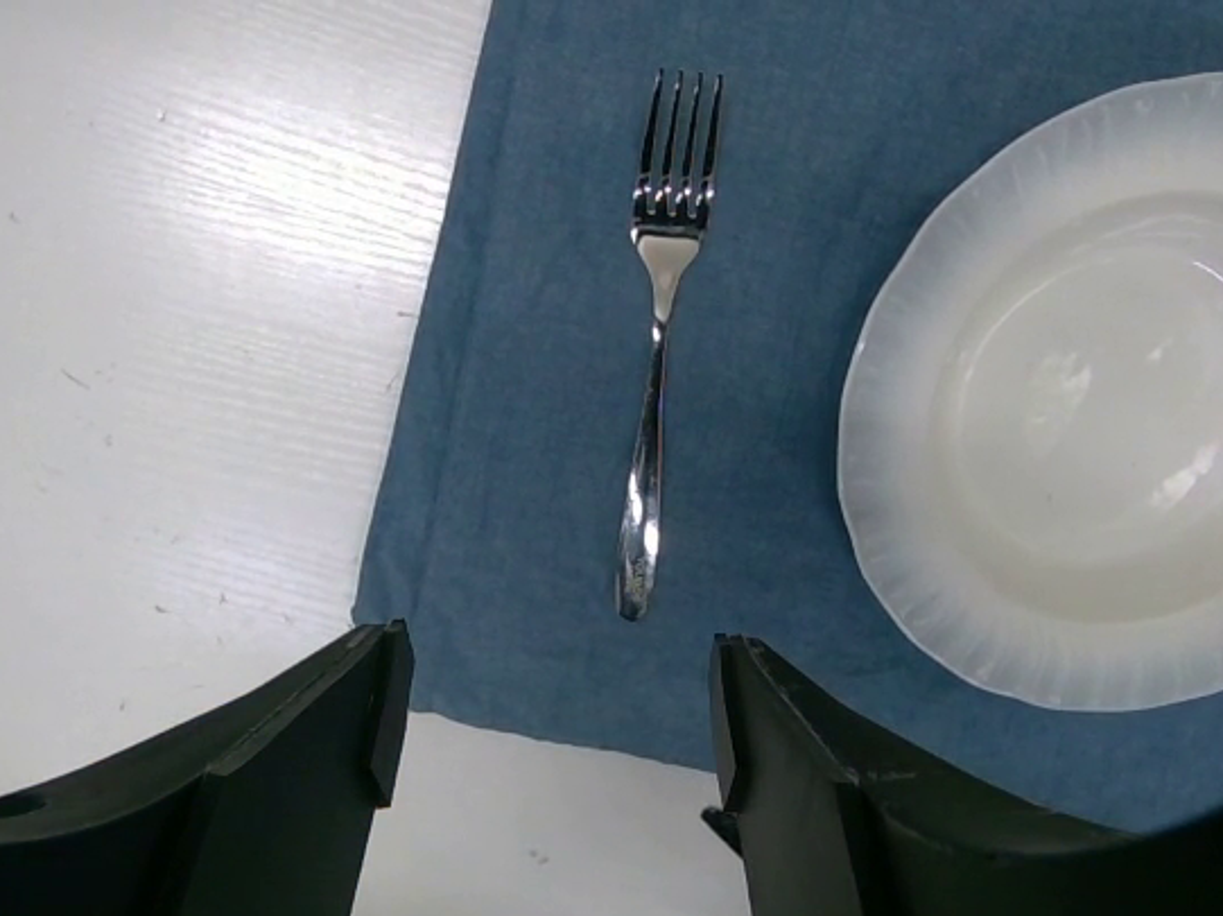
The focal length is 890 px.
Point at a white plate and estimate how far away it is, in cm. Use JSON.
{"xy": [1074, 462], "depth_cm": 32.4}
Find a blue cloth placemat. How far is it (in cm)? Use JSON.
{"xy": [864, 102], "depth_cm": 29.0}
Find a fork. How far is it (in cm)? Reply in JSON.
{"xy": [672, 204], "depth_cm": 30.0}
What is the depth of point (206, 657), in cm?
36.0
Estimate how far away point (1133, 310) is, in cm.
30.6
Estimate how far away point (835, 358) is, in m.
0.316
